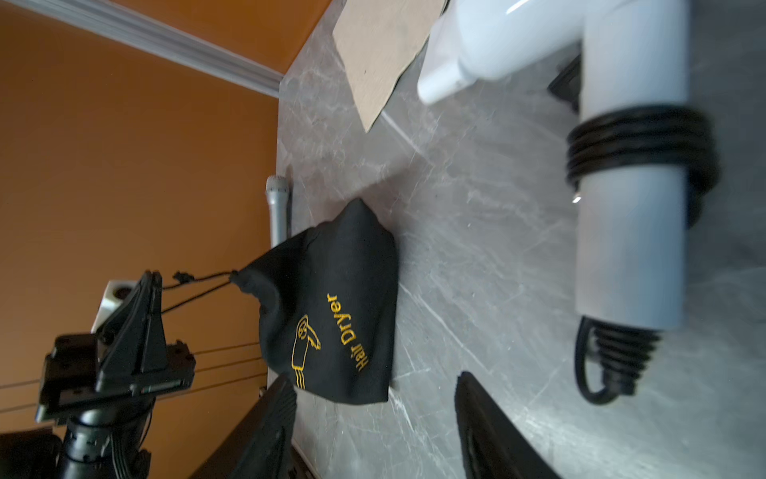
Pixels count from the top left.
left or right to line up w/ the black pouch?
For the black pouch, it's left.

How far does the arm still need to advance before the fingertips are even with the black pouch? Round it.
Approximately 15 cm.

